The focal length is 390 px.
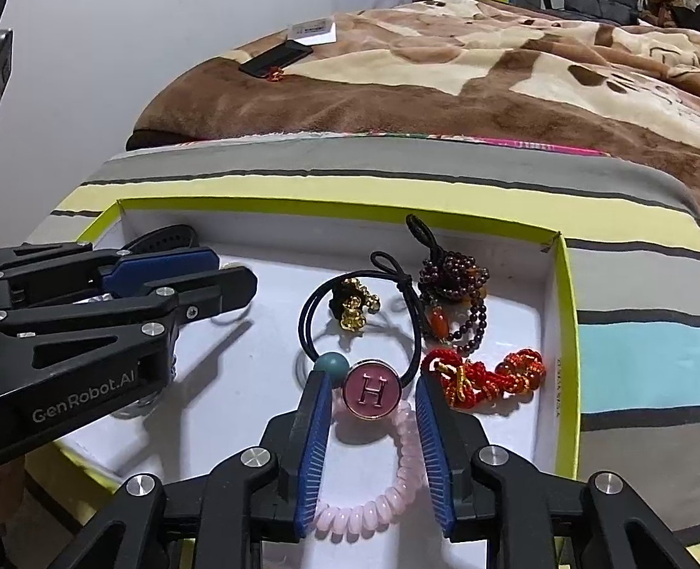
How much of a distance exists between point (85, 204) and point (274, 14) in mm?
1590

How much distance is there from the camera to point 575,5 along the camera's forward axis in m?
1.46

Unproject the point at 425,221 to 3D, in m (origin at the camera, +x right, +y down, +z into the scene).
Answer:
(0.033, -0.028, 0.166)

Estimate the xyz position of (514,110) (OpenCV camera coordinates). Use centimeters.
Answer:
(21.5, -23.2, 44.0)

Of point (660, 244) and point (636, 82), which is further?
point (636, 82)

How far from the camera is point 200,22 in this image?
1.20 metres

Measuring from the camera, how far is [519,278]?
16.1 cm

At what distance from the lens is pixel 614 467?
0.332 ft

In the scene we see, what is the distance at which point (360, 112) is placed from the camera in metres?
0.46

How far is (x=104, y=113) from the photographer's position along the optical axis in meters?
1.11

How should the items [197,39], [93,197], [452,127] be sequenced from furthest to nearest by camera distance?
[197,39] → [452,127] → [93,197]

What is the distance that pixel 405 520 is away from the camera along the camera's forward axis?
10.7 cm

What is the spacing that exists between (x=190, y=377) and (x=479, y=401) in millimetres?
123

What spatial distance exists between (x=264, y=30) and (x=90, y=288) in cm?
174.3

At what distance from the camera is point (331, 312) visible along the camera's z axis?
0.17 metres

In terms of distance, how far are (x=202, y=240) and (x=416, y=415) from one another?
0.17m

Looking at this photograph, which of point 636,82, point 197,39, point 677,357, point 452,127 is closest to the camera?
point 677,357

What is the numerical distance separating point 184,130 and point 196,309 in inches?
25.05

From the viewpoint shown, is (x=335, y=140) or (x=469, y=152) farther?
(x=335, y=140)

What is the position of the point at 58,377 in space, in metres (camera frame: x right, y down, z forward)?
(-0.069, 0.021, 0.069)

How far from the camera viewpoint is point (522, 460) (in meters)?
0.07

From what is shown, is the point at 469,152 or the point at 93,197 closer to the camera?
the point at 469,152
